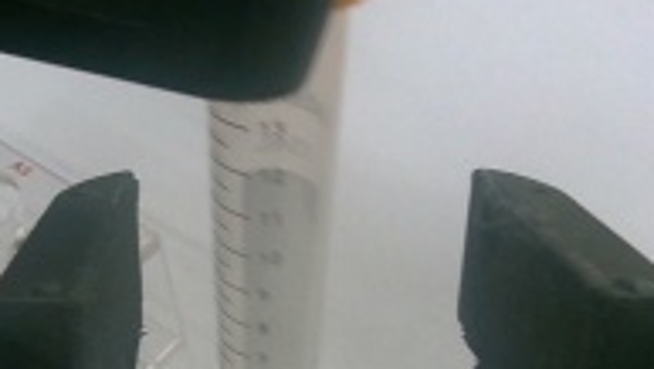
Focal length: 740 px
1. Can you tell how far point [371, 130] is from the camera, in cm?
~28.1 cm
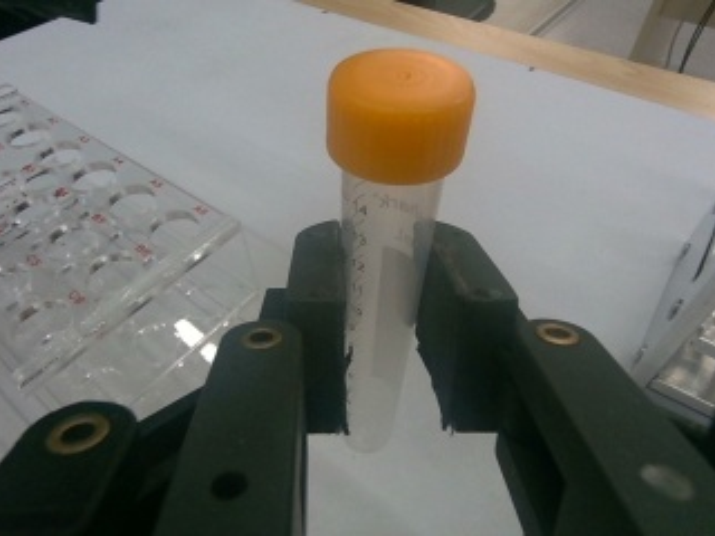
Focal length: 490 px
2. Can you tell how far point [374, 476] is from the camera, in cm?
~17.5 cm
